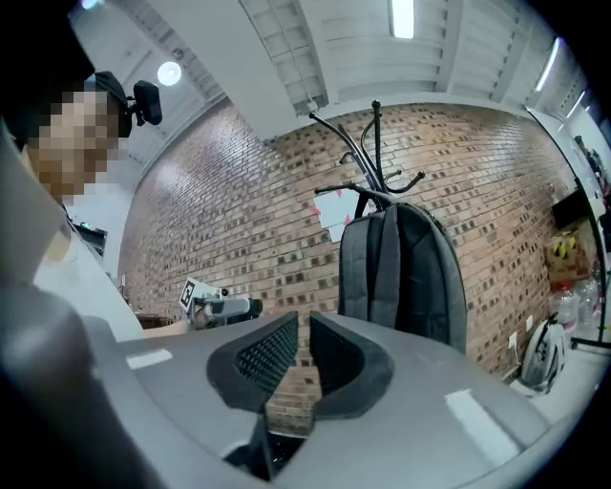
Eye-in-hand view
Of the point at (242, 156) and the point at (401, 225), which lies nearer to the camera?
The point at (401, 225)
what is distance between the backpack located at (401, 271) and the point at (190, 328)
0.398 m
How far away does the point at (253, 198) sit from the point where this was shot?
1.024 m
